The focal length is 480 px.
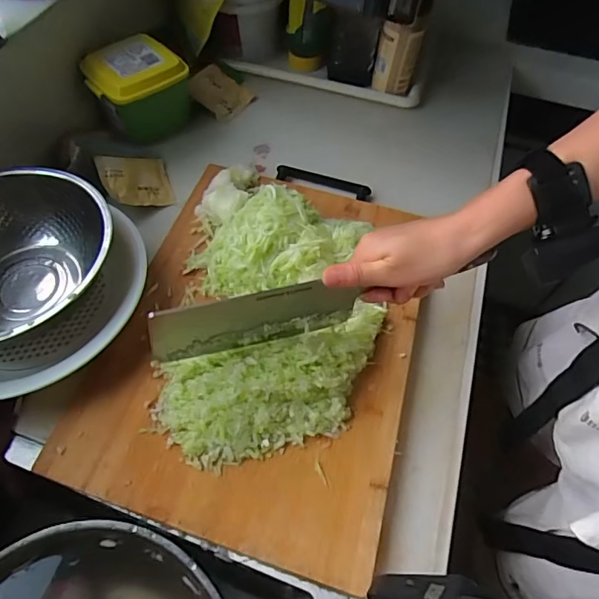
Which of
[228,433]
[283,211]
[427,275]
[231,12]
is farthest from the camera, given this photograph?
[231,12]

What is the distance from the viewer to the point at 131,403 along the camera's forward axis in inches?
17.51

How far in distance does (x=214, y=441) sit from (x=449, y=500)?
0.692 ft

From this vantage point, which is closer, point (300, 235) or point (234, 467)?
point (234, 467)

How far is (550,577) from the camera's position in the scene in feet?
1.563

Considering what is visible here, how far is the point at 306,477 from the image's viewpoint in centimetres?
42.6

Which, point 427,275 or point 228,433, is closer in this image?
point 427,275

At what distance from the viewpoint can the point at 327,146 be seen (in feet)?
2.377

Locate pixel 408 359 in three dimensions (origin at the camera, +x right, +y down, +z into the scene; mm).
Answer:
(107, 58, 488)

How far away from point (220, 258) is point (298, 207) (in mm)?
99

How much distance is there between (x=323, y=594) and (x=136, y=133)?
1.872ft

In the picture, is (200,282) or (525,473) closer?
(200,282)

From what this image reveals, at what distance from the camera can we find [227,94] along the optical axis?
2.317 feet

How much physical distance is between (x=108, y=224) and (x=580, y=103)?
80.0 centimetres

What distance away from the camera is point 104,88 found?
0.576m

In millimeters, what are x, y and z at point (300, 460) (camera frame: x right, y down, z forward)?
(0, 139, 431)

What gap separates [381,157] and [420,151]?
0.059 m

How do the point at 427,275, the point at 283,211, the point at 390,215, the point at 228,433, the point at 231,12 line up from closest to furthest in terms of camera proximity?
the point at 427,275 < the point at 228,433 < the point at 283,211 < the point at 390,215 < the point at 231,12

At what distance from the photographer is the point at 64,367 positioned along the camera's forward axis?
415 mm

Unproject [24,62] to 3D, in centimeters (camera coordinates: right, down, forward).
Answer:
(-32.9, -28.3, 54.0)

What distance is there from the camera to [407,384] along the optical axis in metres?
0.482

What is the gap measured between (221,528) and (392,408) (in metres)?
0.181

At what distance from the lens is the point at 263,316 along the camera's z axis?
0.410 metres
